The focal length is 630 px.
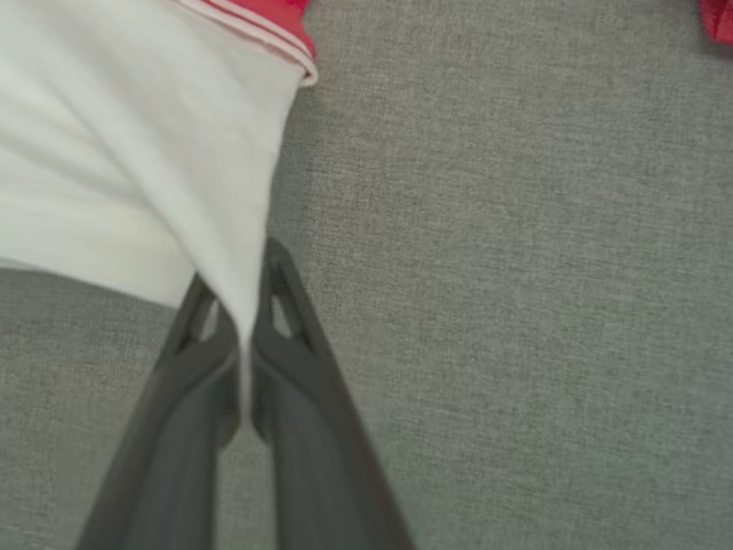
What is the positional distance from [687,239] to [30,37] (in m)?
0.201

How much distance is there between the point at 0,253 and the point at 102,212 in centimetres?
2.1

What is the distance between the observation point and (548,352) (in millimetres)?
217

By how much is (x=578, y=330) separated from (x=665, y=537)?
0.215ft

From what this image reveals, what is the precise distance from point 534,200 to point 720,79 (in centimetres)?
7.3

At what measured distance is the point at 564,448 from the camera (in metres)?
0.217

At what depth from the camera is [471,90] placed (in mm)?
217

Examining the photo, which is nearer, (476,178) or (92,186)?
(92,186)

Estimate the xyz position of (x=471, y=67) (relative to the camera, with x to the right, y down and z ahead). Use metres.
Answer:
(0.034, -0.069, 0.217)

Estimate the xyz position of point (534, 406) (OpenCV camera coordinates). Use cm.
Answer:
(4.9, 3.9, 21.6)

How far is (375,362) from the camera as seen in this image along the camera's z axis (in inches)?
8.30

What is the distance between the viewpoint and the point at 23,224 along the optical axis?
11.3cm

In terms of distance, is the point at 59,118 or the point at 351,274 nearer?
the point at 59,118

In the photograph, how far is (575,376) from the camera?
0.217 metres

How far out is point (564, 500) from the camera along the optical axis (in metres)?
0.218

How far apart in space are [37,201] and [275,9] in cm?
11.5

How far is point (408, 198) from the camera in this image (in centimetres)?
21.2

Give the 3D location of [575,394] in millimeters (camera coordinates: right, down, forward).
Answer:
(62, 36, 217)

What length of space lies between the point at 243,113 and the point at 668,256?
0.504 feet

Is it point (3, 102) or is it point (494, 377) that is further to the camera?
point (494, 377)

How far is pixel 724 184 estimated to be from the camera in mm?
225
